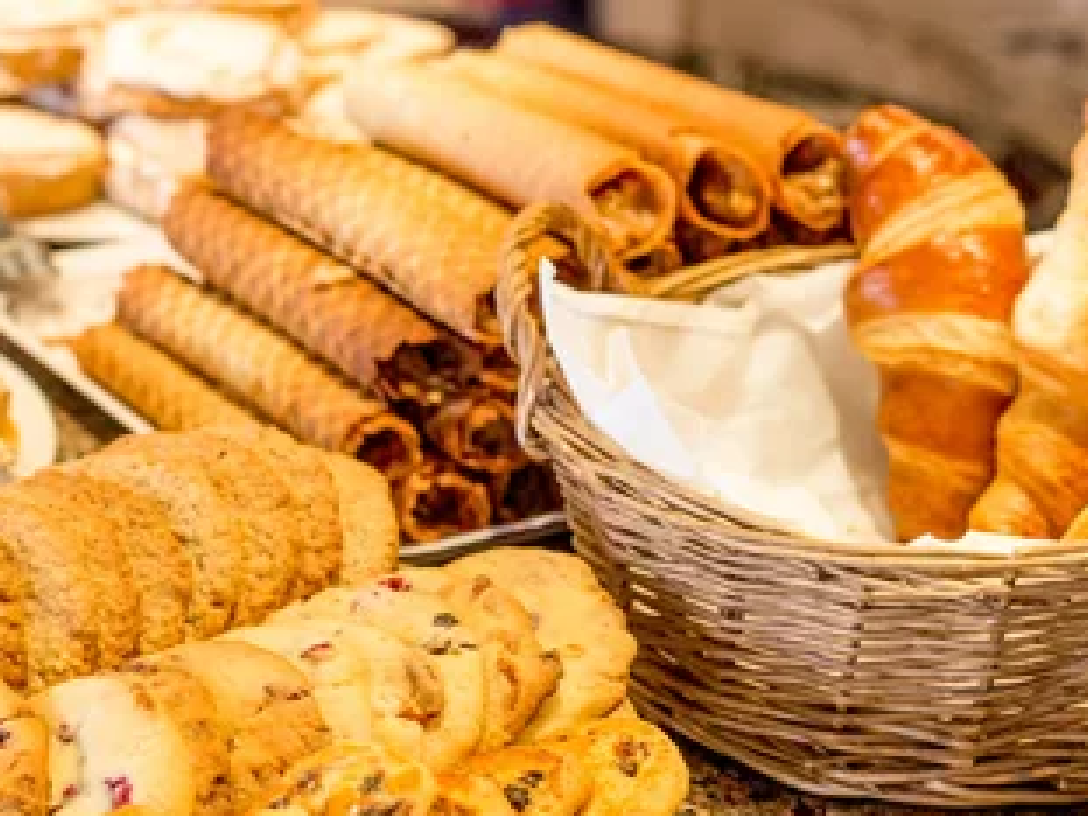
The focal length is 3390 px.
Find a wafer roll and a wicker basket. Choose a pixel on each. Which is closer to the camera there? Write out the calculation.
Wafer roll: pixel (708, 106), depth: about 130.2 cm
Wicker basket: pixel (827, 607), depth: about 104.4 cm
Depths: 104.4 < 130.2
Closer to the camera: wicker basket
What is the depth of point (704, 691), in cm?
110.8
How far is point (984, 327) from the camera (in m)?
1.186
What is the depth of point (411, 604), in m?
1.076
